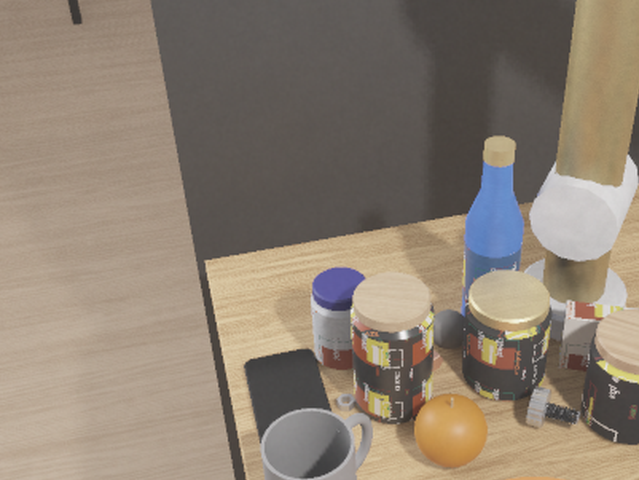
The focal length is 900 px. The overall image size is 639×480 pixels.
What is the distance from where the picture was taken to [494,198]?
879 mm

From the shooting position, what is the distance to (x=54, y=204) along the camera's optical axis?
277.4 cm

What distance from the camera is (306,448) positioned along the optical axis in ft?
2.645

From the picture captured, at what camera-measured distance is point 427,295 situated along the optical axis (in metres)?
0.829

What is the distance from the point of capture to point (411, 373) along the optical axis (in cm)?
84.4

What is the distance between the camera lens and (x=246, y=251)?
1.269 metres

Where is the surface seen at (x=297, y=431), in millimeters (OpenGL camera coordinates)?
(-19, -166, -790)

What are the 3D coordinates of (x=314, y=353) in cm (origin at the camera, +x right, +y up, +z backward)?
(-0.4, -12.2, -97.6)

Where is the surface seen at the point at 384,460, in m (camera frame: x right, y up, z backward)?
(0.062, -0.208, -0.854)

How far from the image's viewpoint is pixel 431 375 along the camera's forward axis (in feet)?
2.867

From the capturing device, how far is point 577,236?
34.91 inches

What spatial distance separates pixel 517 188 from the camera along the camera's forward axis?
1.308m
